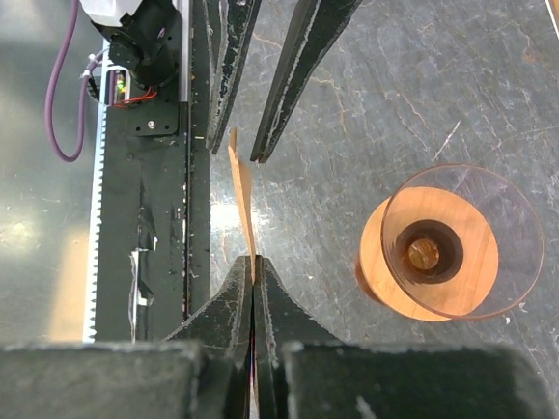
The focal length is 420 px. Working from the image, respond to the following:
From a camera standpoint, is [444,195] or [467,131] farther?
[467,131]

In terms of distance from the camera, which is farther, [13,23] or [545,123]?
[13,23]

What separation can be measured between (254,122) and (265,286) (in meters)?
0.478

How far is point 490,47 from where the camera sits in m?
0.584

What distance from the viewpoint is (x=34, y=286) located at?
517 millimetres

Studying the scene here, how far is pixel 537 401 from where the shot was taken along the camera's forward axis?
0.107 ft

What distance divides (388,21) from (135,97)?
37.1 centimetres

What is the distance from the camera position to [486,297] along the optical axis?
0.365 metres

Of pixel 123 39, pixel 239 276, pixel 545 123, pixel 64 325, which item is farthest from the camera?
pixel 545 123

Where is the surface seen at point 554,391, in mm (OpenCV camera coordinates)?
(308, 204, 474)

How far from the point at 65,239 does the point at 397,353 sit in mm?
578

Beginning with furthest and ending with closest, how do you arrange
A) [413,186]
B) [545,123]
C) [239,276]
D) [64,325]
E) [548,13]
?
[548,13] → [545,123] → [64,325] → [413,186] → [239,276]

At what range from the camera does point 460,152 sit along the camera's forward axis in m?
0.548

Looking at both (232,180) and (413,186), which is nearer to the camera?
(413,186)

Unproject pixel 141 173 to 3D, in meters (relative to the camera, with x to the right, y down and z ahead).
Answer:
(-0.186, -0.049, 0.550)

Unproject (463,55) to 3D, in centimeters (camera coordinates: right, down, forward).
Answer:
(25.1, -21.1, 58.3)

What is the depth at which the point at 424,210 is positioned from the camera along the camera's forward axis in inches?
15.16

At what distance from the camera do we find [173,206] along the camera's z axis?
53.9cm

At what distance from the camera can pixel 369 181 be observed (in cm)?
54.2

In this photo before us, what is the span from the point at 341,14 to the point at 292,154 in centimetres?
42.5

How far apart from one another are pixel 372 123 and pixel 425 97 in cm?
8.1

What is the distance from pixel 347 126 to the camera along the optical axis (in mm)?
562

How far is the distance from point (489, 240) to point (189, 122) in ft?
1.299
